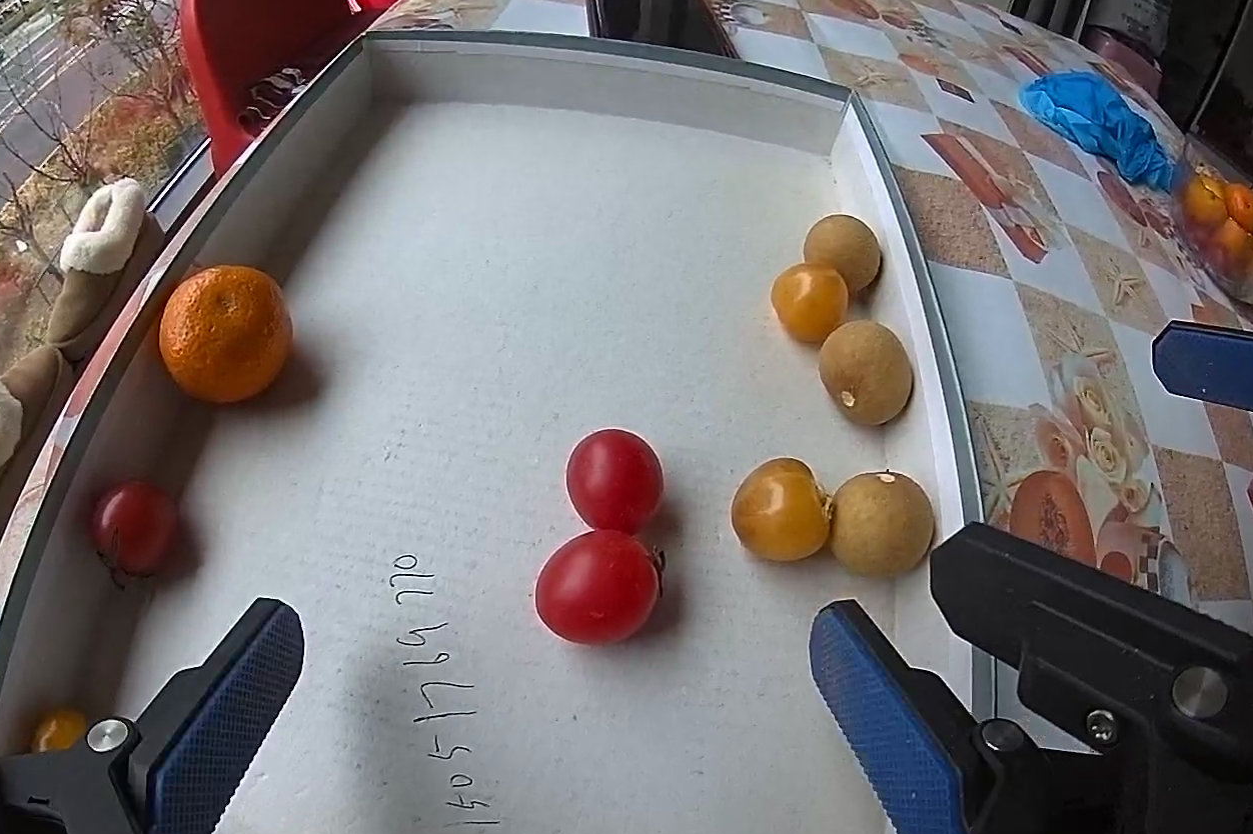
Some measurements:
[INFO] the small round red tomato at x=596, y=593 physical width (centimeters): 2
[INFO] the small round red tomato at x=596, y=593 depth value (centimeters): 11
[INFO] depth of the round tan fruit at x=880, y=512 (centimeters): 12
